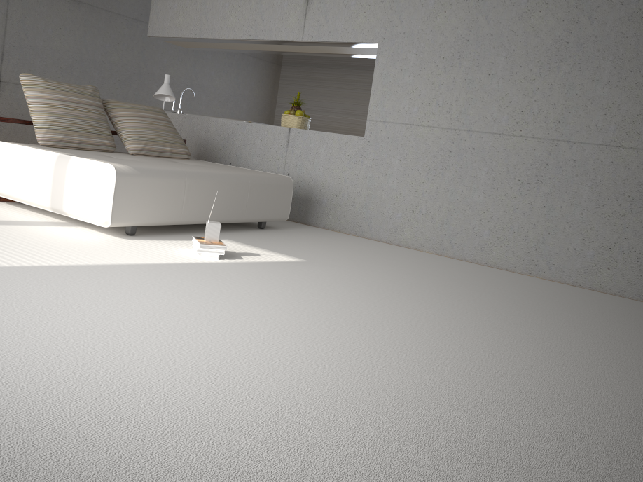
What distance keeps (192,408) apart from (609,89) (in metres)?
4.48

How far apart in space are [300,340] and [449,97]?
147 inches

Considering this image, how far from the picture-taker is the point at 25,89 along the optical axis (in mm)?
5163

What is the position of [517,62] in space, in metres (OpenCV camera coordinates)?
(1.73, -1.58, 5.38)

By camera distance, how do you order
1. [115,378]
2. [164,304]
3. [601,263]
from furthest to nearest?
[601,263] → [164,304] → [115,378]

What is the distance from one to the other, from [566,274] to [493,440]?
360 cm

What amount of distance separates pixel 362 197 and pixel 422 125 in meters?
0.95

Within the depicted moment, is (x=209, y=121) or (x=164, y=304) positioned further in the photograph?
(x=209, y=121)

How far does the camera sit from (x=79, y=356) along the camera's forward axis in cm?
217

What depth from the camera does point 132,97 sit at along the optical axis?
900cm

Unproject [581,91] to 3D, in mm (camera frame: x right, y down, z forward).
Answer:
(2168, -1246, 5117)

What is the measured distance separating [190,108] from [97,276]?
23.6 ft

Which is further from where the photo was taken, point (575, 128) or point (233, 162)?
point (233, 162)

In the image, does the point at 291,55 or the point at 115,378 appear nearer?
the point at 115,378

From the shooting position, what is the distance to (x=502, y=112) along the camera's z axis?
216 inches

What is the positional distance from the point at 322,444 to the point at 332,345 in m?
0.92

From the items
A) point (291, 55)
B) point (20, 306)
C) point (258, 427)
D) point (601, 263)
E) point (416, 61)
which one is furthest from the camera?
point (291, 55)

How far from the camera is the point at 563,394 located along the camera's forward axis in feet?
8.35

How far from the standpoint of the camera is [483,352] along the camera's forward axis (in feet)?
9.69

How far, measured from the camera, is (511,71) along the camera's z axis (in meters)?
5.41

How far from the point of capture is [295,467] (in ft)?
5.48

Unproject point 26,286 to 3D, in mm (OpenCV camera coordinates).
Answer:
(-1378, 213, 2890)

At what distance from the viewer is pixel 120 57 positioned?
8658mm
